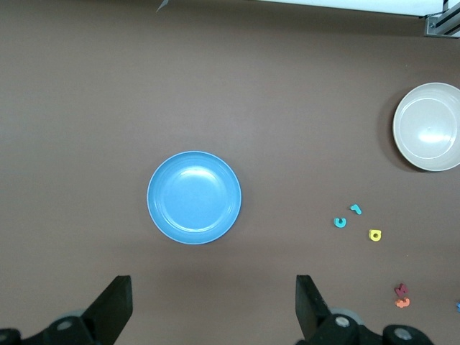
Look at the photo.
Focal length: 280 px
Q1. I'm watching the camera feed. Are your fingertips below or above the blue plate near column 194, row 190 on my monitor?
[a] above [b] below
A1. b

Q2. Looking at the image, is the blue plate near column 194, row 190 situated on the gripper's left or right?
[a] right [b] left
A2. b

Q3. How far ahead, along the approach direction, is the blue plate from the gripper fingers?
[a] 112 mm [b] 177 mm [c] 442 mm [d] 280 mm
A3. c

